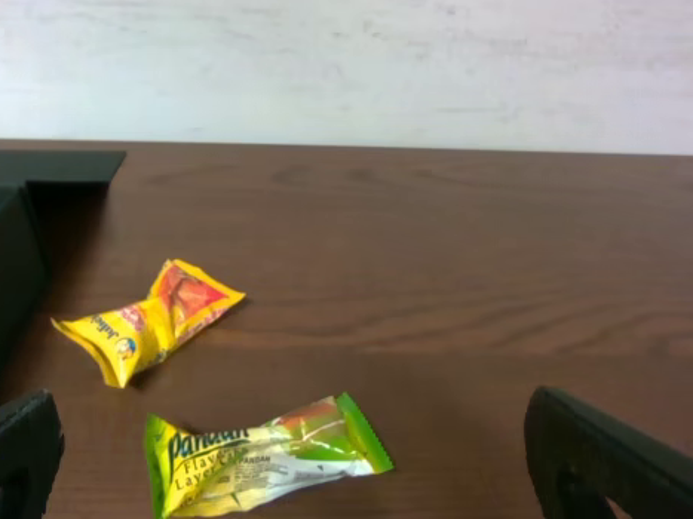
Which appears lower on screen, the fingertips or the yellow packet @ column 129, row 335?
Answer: the fingertips
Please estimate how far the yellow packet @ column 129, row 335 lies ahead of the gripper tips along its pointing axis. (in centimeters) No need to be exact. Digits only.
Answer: 17
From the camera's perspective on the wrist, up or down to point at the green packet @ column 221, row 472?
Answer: down
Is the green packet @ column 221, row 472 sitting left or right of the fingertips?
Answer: left
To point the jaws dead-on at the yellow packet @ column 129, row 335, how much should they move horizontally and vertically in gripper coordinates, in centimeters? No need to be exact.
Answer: 9 left, then 10 down
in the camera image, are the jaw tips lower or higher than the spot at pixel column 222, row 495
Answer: higher
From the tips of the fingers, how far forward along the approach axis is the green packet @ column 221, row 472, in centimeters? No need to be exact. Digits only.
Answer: 9
